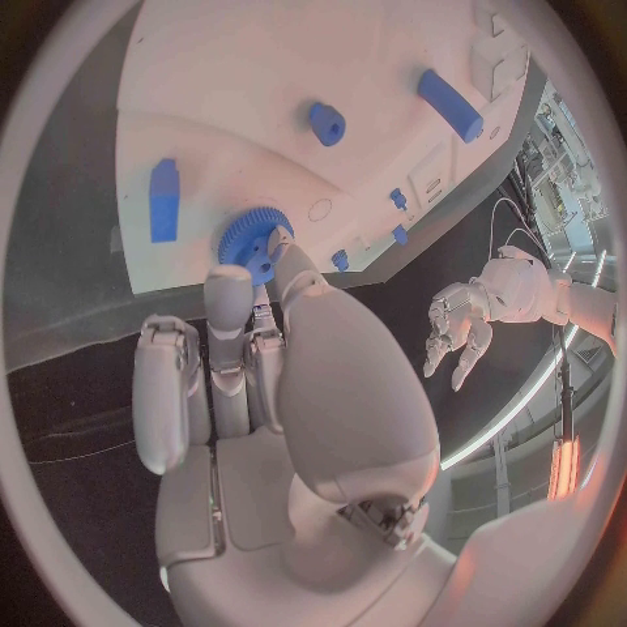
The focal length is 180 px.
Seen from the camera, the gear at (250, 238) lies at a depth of 11.2cm.
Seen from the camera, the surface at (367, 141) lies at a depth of 8.8cm.
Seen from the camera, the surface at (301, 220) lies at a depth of 14.4cm.
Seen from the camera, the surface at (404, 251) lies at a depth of 44.1cm.
